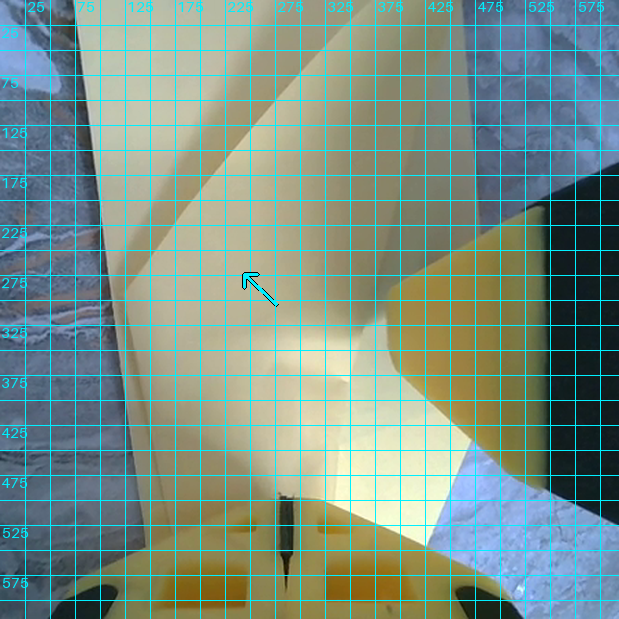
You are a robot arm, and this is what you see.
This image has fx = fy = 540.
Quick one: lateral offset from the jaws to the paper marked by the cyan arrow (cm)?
left 0.7 cm
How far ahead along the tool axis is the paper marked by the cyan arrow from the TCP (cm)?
1.9 cm
